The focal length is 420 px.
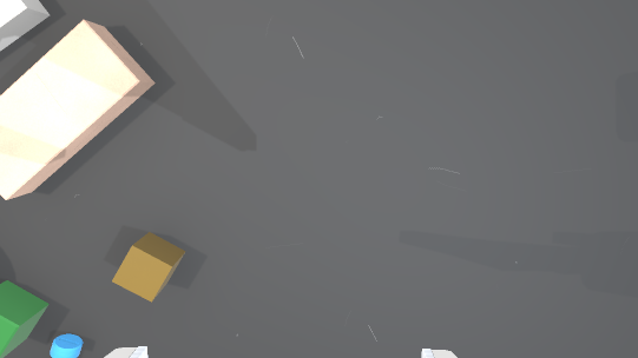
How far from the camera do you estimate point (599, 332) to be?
264 millimetres

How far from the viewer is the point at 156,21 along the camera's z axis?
229mm

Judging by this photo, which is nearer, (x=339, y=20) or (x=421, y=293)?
(x=339, y=20)

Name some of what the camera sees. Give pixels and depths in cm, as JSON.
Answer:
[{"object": "cube", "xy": [149, 266], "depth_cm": 22.9}, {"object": "bolt", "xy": [63, 355], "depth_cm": 24.8}, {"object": "block", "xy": [53, 111], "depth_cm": 21.6}]

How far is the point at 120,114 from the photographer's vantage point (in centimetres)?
23.8

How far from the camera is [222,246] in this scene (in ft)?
0.827

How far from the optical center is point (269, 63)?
233mm

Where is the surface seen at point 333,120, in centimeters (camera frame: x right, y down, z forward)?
(0.8, -3.3, 23.9)

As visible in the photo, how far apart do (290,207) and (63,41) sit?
0.465ft

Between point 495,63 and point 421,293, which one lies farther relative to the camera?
point 421,293

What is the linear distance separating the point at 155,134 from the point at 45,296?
0.389ft

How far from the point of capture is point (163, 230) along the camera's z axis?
25.0 centimetres

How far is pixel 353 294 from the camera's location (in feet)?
0.848

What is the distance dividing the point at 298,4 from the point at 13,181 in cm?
17.4

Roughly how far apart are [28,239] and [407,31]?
0.808ft

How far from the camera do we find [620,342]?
266mm

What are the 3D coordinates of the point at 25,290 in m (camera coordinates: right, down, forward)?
(-0.172, 0.066, 0.256)

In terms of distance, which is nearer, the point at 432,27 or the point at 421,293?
the point at 432,27
